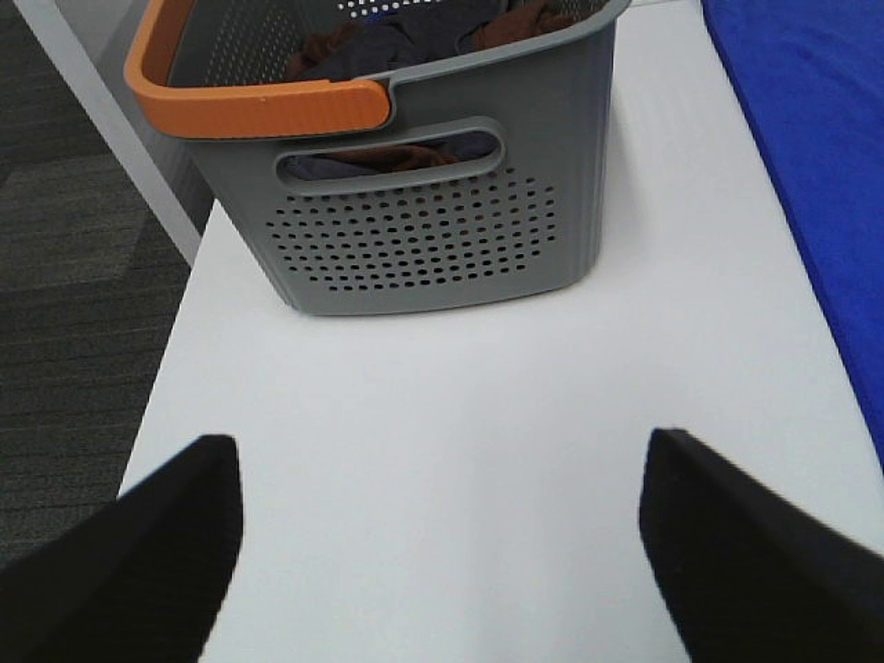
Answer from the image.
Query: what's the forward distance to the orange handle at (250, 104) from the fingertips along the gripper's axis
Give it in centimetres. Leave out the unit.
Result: 23.3
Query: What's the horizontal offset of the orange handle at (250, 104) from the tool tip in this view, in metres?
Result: left by 0.085
